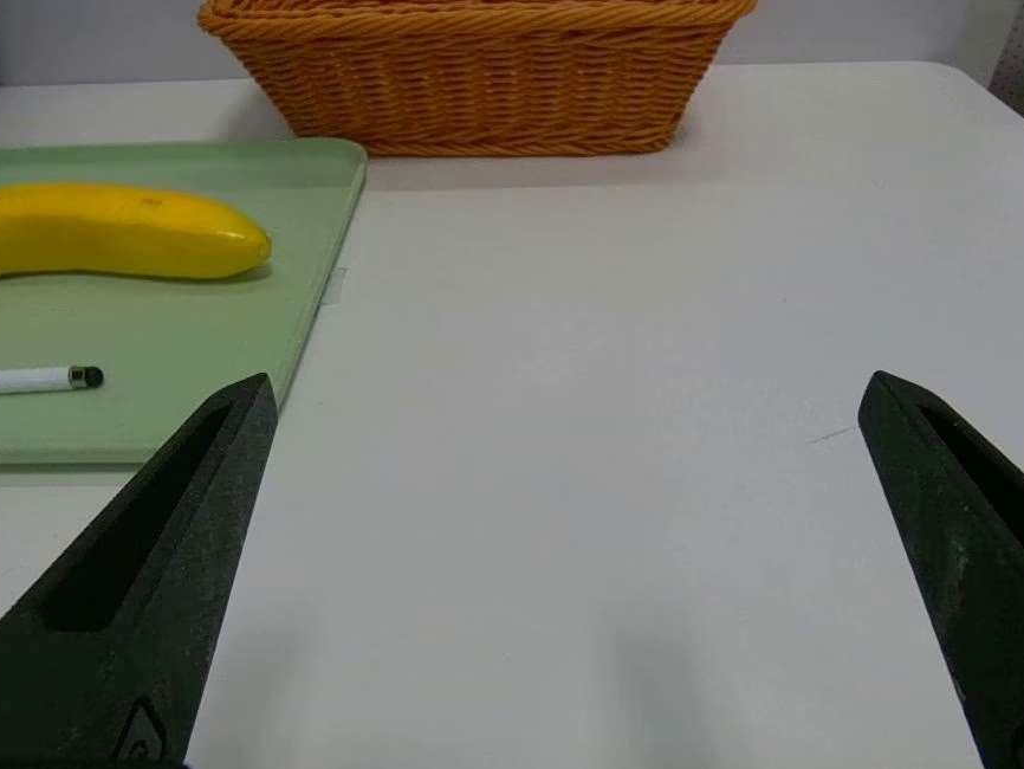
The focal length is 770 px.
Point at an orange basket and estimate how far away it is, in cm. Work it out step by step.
Pixel: (432, 78)
Edge pixels: (254, 78), (699, 78)
Size in the image = 699 − 254 = 445 px
True size ≈ 23.9 cm
Depth = focal length × true size / size in the image = 770 × 23.9 / 445 = 41.4 cm
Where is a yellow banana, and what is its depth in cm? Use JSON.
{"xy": [33, 226], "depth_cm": 34.3}
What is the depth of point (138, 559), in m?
0.086
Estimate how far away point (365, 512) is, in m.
0.248
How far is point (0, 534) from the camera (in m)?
0.247
